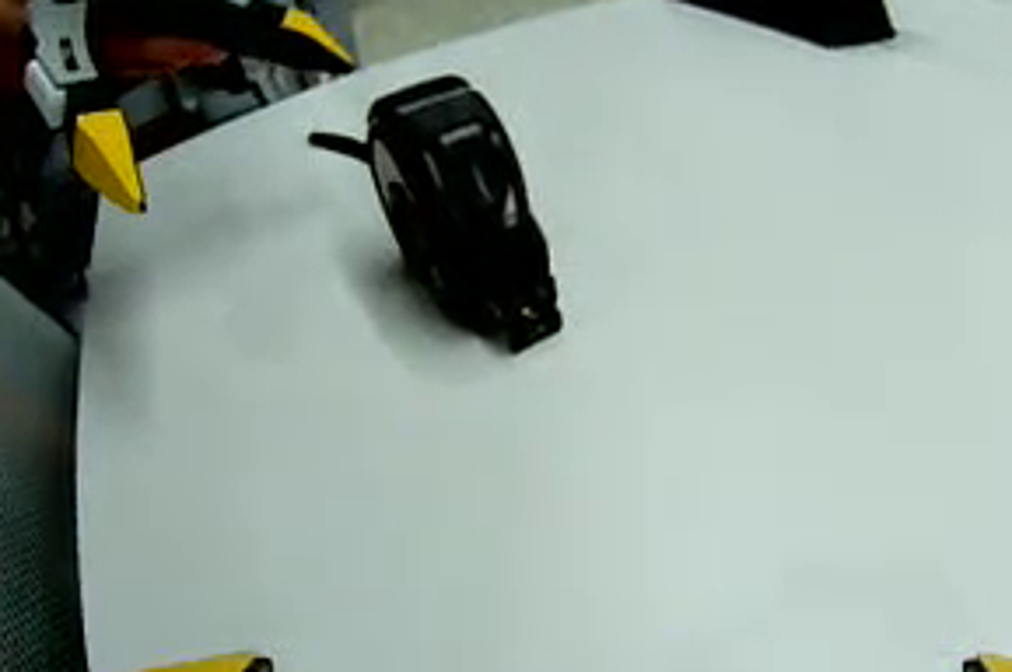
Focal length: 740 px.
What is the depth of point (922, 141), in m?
0.386
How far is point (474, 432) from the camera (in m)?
0.245
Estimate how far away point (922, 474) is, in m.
0.214
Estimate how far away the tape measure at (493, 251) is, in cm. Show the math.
Actual size ≈ 11.1 cm
Opposite edges: (383, 99), (554, 334)
Apparent size = sqrt((554 - 383)^2 + (334 - 99)^2) = 291 px
Distance = focal length * actual size / apparent size = 740 * 11.1 / 291 = 28.2 cm
